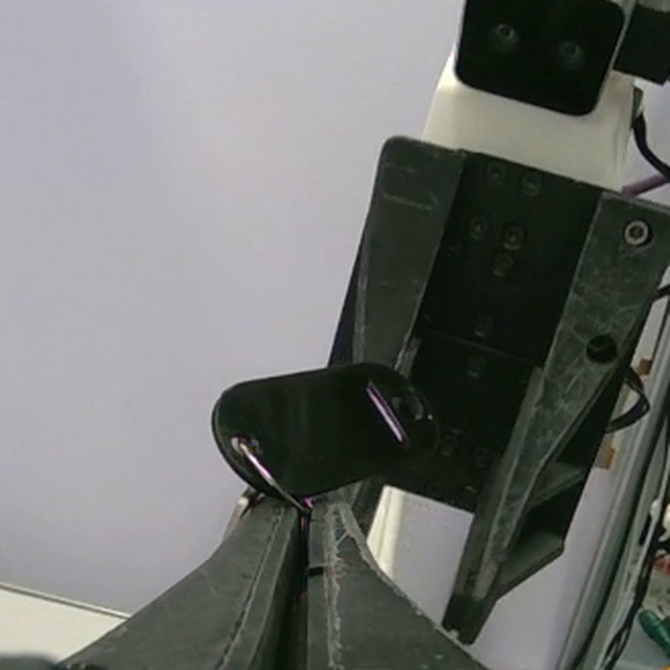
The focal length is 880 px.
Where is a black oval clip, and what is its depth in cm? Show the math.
Location: (314, 428)
Edge pixels: (303, 373), (345, 485)
Apparent size = sqrt((345 - 303)**2 + (485 - 373)**2) = 120 px
Real size ~ 2.0 cm
Distance = focal length * real size / apparent size = 880 * 2.0 / 120 = 14.7 cm
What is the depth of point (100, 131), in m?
0.80
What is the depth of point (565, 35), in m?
0.22
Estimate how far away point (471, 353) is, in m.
0.25
